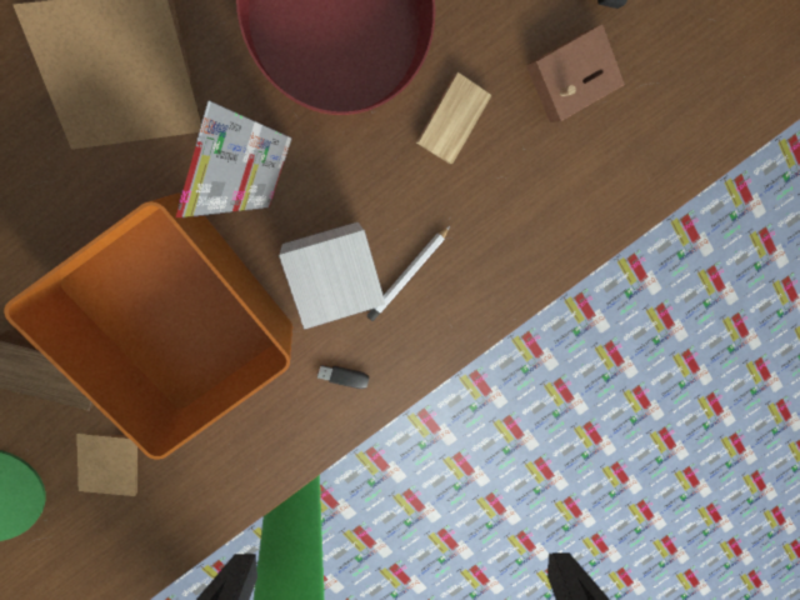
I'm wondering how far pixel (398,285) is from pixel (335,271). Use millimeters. 78 millimetres
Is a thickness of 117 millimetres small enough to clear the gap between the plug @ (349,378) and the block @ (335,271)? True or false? False
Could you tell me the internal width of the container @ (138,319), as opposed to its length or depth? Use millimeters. 129 millimetres
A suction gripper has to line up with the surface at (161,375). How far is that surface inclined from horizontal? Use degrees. 0°
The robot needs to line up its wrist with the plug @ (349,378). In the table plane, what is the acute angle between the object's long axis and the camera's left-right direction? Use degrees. 17°
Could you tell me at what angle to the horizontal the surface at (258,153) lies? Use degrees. 79°
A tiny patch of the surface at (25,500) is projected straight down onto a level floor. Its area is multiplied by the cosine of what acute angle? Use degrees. 0°
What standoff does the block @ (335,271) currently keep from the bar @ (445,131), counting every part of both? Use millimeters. 86 millimetres
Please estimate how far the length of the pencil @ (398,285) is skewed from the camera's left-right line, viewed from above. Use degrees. 49°
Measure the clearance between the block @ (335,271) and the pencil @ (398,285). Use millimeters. 7 millimetres
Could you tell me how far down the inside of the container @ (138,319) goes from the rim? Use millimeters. 83 millimetres
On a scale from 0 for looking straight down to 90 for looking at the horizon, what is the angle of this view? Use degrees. 18°
